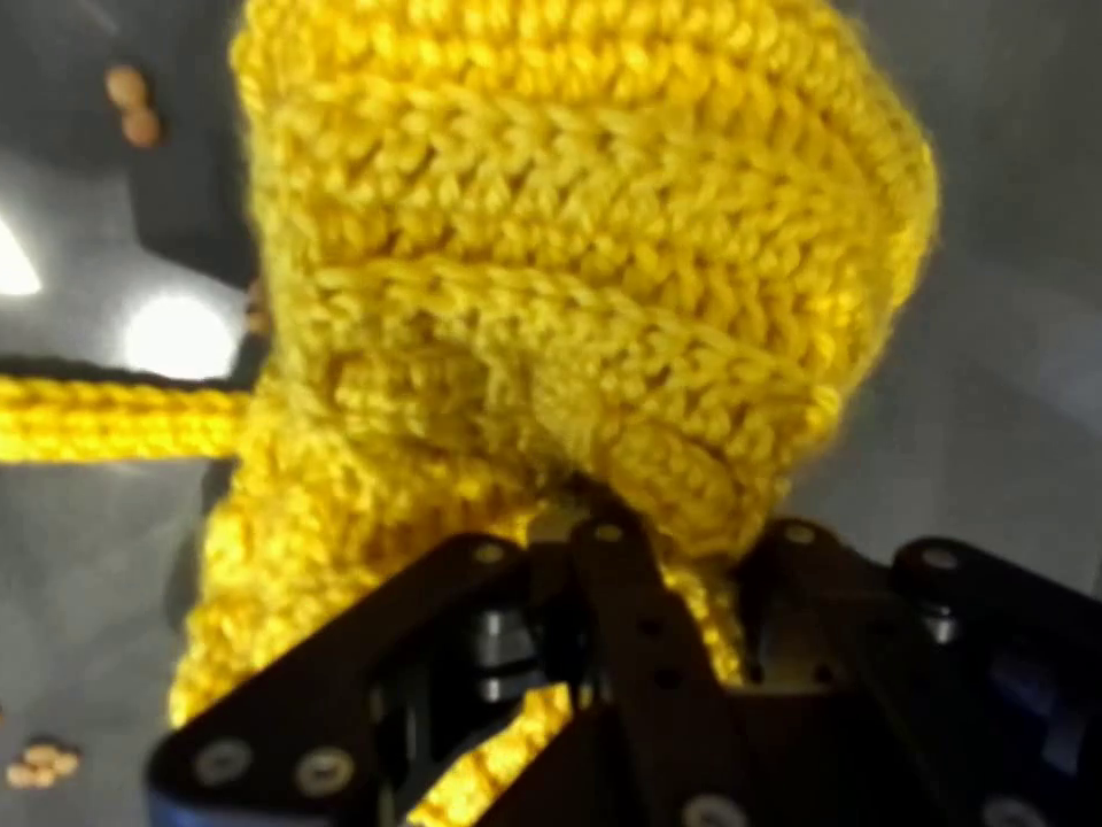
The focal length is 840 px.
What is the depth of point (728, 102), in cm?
11.9
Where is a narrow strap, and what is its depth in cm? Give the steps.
Position in the image: (2, 422)
Edges: (9, 377), (10, 463)
Size in pixels = √((10 - 9)² + (463 - 377)²) = 86 px
Physical size ≈ 1.5 cm
Depth = focal length · physical size / size in pixels = 840 · 1.5 / 86 = 14.7 cm
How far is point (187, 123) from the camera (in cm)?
13.7
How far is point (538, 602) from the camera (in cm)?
11.9
